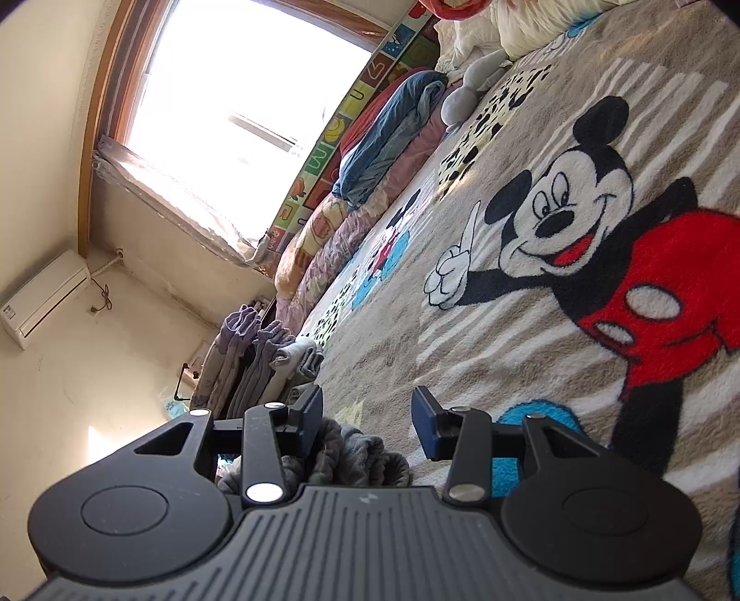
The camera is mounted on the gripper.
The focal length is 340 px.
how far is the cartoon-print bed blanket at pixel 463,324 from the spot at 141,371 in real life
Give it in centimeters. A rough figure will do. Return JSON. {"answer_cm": 231}
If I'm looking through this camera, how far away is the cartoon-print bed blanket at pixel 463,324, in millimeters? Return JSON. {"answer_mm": 227}
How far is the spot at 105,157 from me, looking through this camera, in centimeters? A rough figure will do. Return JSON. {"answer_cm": 159}
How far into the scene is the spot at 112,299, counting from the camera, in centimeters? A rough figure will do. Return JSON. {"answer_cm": 206}
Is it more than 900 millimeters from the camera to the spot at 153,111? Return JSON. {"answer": true}
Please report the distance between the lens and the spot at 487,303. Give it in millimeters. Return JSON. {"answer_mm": 212}
